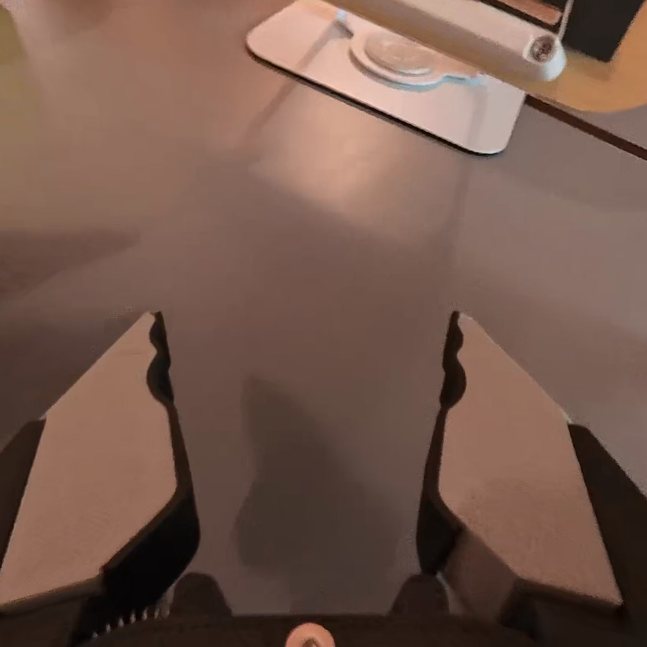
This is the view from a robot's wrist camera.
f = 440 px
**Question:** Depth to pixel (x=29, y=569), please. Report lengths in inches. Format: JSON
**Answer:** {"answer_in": 2.3}

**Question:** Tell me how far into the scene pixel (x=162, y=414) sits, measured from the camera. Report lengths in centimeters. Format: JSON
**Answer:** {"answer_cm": 8.7}

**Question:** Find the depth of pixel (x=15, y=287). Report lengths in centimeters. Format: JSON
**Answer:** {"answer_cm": 19.6}

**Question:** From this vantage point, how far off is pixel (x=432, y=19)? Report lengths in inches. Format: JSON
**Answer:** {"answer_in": 9.9}

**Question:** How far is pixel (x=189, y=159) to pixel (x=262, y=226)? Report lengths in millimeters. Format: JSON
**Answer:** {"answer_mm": 68}

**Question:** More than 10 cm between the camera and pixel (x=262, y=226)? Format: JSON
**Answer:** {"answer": true}

